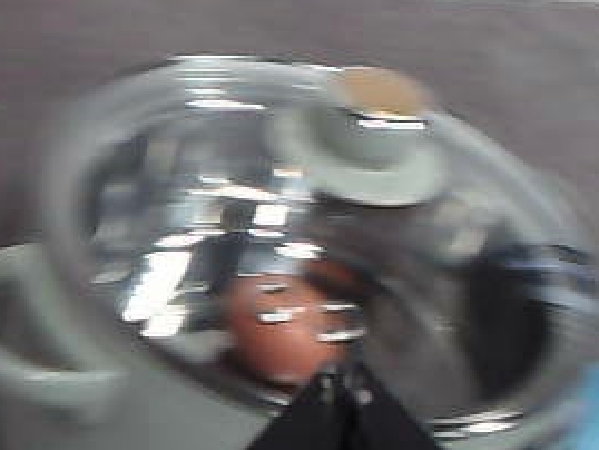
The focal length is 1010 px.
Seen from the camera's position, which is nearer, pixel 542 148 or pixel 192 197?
pixel 192 197

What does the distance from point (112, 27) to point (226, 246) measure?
34.6 centimetres

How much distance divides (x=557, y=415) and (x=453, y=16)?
688 mm

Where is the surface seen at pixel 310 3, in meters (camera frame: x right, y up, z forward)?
(0.010, 0.206, 0.933)

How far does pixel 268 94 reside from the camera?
1.594 feet

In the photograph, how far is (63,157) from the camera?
1.304 feet

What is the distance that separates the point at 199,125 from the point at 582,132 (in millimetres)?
480

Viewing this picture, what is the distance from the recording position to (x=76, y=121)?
0.42 m

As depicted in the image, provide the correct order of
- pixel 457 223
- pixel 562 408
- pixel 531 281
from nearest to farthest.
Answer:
pixel 562 408 < pixel 531 281 < pixel 457 223

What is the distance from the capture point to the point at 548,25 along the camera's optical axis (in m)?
1.04

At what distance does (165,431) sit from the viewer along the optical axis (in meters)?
0.33

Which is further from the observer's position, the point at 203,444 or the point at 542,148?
the point at 542,148

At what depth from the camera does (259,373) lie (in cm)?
44.4

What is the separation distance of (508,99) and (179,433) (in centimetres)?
60.8

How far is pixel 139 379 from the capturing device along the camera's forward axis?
331 millimetres

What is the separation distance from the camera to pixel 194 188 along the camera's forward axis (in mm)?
486

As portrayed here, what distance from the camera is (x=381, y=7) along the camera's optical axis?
96.7cm

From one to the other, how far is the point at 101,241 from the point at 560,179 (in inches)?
17.68

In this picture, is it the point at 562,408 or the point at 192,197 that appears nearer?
the point at 562,408

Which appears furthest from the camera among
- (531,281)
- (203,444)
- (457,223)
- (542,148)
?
(542,148)

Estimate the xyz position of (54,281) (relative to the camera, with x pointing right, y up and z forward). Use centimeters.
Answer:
(-8.3, -1.9, 35.0)

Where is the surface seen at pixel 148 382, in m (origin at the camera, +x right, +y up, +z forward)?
(-0.049, -0.050, 0.329)

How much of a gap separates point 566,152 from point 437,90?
0.393 feet
